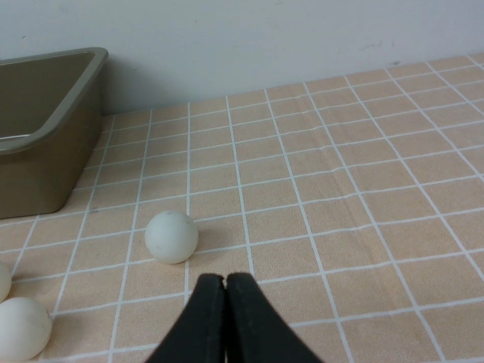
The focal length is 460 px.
### From the camera, how far is the ball at (171, 230)?
Somewhere near 33.0 cm.

### Would you say the ball at (171, 230) is wider than 1.6 cm? Yes or no?
yes

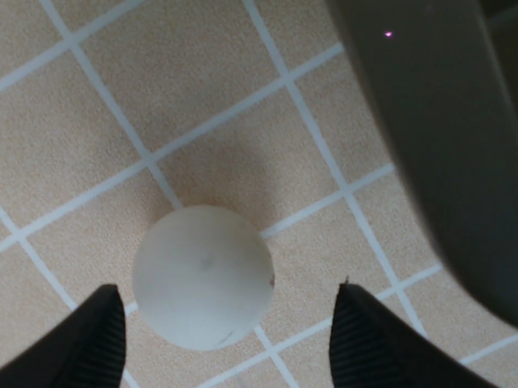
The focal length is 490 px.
### From the camera, how far is the ball?
Somewhere near 11.7 cm.

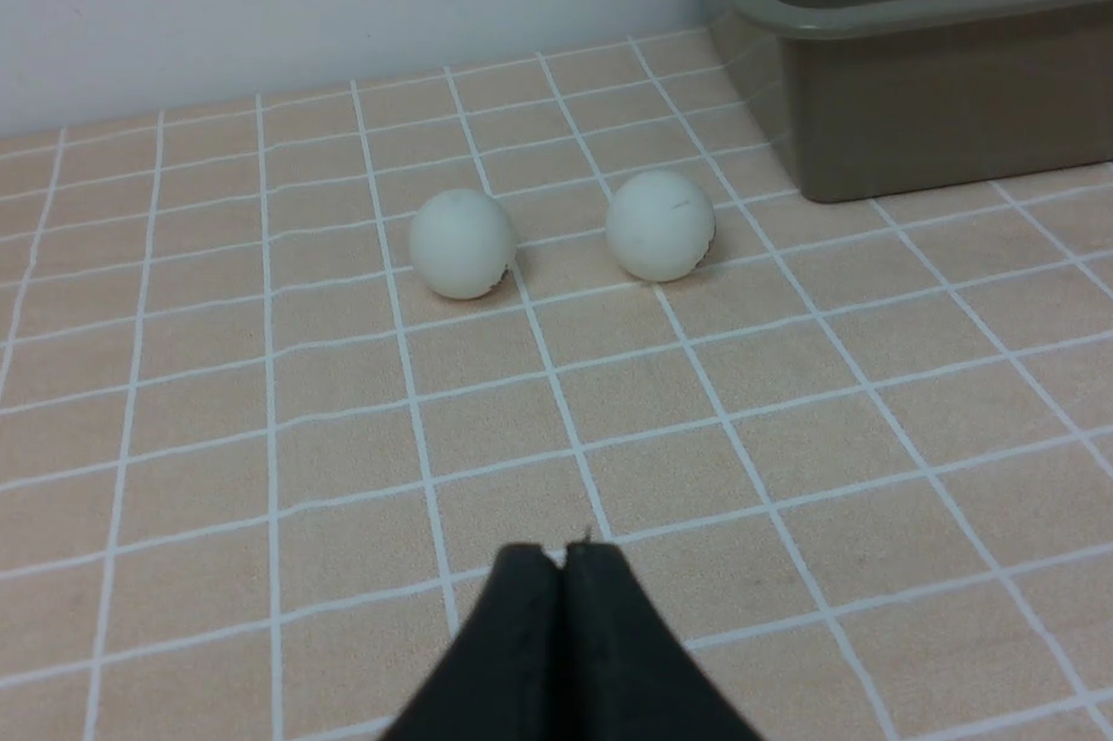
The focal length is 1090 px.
### From the camera, how far is the ball at (460, 228)?
Somewhere near 37.7 cm.

